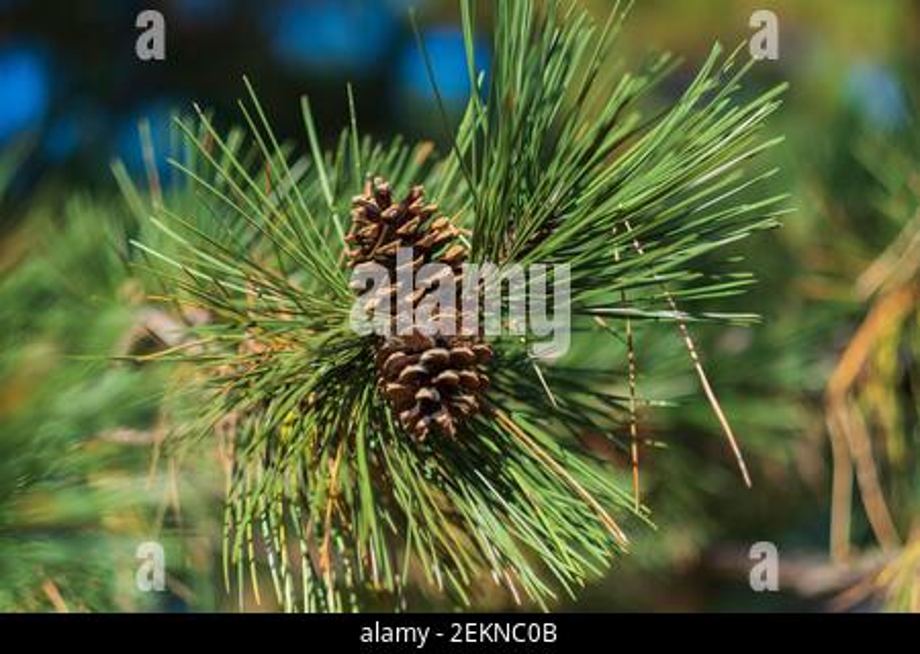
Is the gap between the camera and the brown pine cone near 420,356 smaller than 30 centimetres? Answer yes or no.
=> No.
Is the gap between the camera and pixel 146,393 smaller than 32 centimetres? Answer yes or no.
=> No.
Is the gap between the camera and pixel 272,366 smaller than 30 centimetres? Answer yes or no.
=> No.
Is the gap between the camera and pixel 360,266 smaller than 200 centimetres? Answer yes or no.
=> Yes.
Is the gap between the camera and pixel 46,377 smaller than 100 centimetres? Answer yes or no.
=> Yes.
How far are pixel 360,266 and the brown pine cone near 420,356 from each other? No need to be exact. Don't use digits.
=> Four centimetres.
